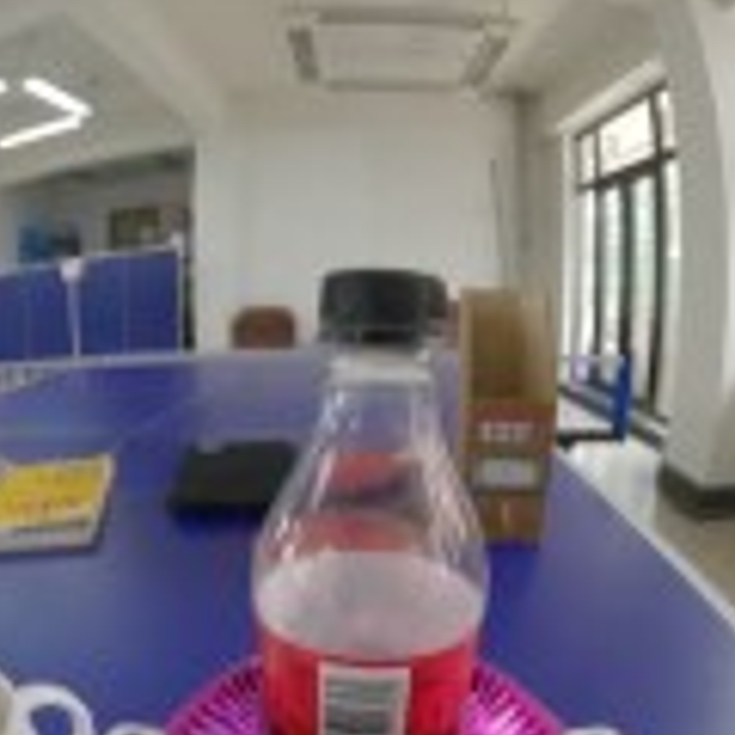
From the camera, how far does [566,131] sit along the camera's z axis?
531.5cm

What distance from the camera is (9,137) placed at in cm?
506.0

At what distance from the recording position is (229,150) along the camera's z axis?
5.755m

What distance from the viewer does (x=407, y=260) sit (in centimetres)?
626.0

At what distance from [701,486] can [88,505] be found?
2.859 meters

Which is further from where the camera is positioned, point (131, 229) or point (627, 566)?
point (131, 229)

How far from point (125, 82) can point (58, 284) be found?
2.641 m

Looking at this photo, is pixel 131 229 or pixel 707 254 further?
pixel 131 229

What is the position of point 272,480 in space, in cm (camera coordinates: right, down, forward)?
(-12.1, 14.2, 66.5)

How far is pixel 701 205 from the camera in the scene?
7.924 feet

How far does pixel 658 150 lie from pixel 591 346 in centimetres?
222.1

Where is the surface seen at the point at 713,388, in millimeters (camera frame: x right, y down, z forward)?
(1810, 41, 2385)

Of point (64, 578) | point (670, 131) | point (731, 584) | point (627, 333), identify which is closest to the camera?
point (64, 578)

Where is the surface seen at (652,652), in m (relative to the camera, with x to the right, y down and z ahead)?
(0.219, 0.205, 0.320)

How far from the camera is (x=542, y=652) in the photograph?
337 mm

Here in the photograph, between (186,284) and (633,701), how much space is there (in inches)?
258.12

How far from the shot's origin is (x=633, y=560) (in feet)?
1.539

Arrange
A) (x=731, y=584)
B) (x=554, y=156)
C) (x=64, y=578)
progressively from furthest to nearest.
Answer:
(x=554, y=156), (x=731, y=584), (x=64, y=578)

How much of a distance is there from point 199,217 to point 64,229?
4.043 m

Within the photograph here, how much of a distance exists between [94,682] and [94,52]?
18.694ft

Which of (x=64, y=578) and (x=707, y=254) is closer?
(x=64, y=578)

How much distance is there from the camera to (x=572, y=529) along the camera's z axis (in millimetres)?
551

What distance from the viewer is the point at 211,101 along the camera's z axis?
5109 mm
